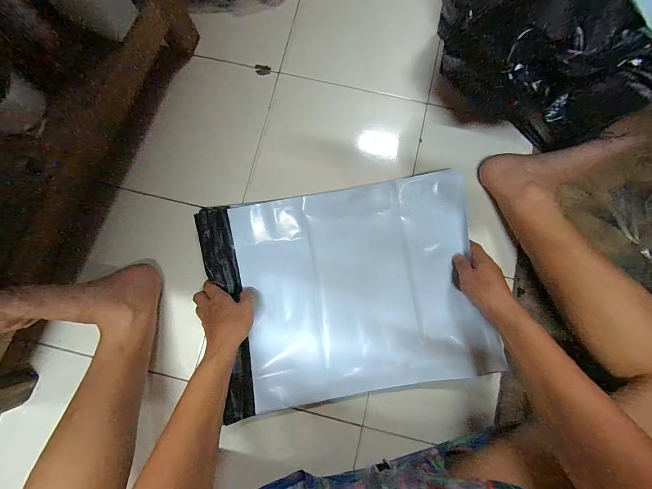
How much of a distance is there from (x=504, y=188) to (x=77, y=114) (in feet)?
2.349

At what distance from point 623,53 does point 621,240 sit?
0.337m

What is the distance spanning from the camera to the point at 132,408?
40.5 centimetres

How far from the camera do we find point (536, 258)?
0.443 m

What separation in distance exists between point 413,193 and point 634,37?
29.4 cm

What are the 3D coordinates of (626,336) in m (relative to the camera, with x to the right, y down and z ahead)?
(0.377, 0.115, 0.352)

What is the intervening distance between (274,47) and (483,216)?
0.610 metres

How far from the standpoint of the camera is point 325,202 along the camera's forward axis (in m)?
0.499

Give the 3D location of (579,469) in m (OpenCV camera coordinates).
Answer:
(0.247, 0.219, 0.274)

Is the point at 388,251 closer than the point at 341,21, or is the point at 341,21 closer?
the point at 388,251

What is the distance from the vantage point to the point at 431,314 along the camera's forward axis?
470mm

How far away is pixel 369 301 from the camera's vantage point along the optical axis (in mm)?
486

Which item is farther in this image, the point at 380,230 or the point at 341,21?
the point at 341,21

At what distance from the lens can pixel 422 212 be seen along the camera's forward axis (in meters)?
0.495

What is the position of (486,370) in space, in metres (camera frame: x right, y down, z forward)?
(0.257, 0.201, 0.448)

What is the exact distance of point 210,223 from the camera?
18.54 inches

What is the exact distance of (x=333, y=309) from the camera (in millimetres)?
485

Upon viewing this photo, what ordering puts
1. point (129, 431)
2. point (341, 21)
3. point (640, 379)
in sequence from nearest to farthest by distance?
point (640, 379) → point (129, 431) → point (341, 21)

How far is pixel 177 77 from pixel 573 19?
0.632 metres

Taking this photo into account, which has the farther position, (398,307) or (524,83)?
(398,307)

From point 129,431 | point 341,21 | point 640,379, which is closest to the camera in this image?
point 640,379

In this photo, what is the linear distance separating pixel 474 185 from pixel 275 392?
1.672 ft

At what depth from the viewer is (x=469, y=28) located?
380 millimetres
